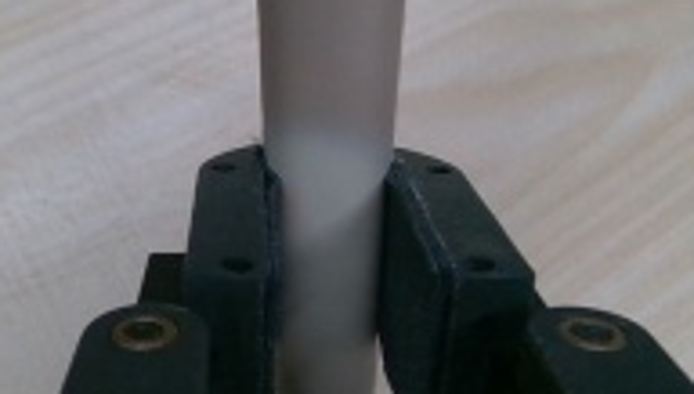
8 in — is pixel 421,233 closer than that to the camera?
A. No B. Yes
B
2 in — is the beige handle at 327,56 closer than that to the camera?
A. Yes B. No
B
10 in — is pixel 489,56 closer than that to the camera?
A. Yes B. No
A
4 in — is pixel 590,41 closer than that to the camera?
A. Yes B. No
B
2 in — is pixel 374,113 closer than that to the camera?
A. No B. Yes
A
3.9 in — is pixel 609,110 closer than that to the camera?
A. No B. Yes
A
